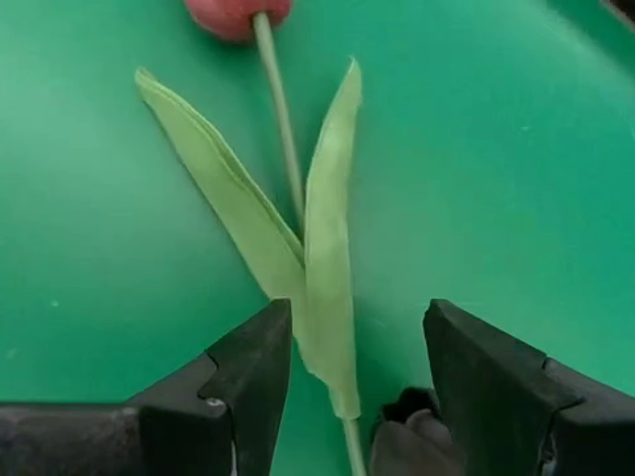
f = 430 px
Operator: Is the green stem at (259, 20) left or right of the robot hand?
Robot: left
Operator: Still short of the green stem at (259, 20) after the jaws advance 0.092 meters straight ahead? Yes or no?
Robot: no
